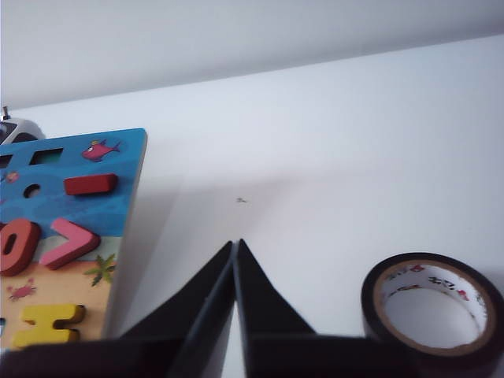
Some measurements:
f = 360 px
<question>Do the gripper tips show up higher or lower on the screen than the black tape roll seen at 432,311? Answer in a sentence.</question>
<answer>The gripper tips are higher in the camera image.</answer>
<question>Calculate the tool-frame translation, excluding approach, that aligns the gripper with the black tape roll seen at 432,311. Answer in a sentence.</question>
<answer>Move the gripper 10.0 cm to the right and 5.8 cm down.</answer>
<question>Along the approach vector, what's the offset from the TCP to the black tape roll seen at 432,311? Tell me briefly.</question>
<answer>About 3.0 cm.</answer>
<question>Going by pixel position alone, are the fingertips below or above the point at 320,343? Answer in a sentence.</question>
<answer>In the camera image, the fingertips are above the point at 320,343.</answer>
